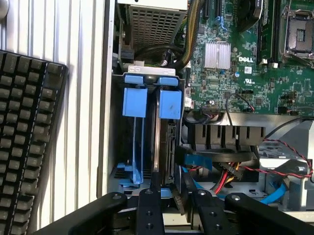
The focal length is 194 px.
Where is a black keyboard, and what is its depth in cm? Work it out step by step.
Pixel: (24, 147)
Endpoints: (33, 57), (33, 205)
Apparent span = 205 - 57 = 148 px
True span: about 23.1 cm
Distance from the camera = focal length * true span / apparent span = 194 * 23.1 / 148 = 30.3 cm
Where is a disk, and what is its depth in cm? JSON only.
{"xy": [164, 142], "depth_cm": 19.1}
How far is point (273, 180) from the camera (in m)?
0.231
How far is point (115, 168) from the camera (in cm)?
23.9
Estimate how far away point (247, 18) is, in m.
0.280
